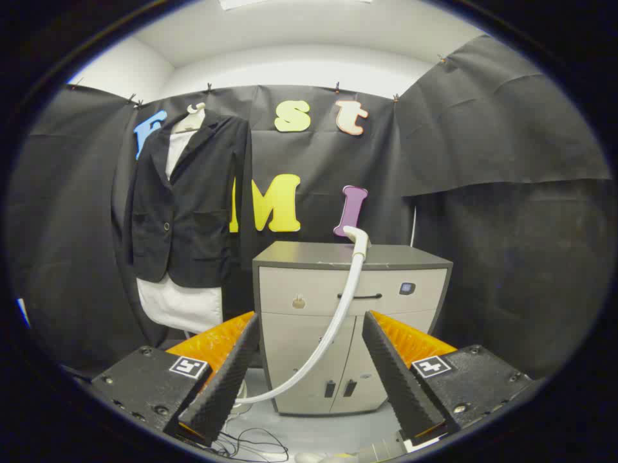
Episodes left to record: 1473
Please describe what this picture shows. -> A wide-angle view past two gripper fingers shows a cabinet with a white hose-like object in front of it, a dark jacket on a hanger, and colourful letters on black curtains.
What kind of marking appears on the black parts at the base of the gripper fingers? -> Each bears a square black-and-white marker.
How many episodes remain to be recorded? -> 1473 episodes
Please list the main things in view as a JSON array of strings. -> ["gripper fingers", "dark jacket", "white garment", "hanger", "colourful letters", "black curtains", "cabinet", "white hose-like object", "cables"]
From where the camera sits, does the white shirt near (179, 305) lie nearer than the point at (386, 244)? -> yes
